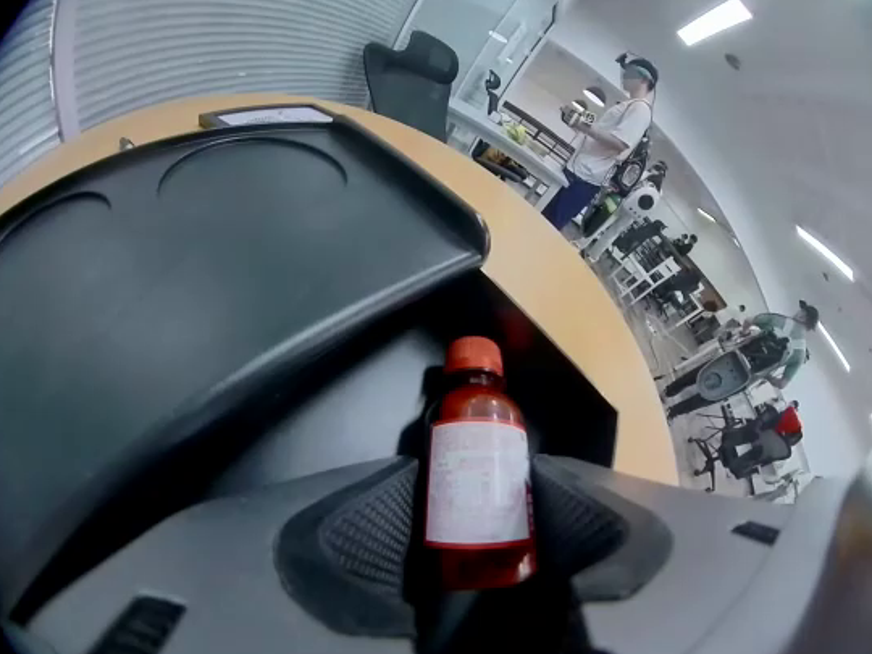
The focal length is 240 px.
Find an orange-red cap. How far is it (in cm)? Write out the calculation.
Position in the image: (470, 352)
Edge pixels: (447, 353), (500, 356)
Size in the image = √((500 − 447)² + (356 − 353)²) = 53 px
Real size ≈ 2.3 cm
Distance from the camera = focal length × real size / size in the image = 240 × 2.3 / 53 = 10.4 cm
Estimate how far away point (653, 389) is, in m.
0.312
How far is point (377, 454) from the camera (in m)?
0.100
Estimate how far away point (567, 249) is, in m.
0.431
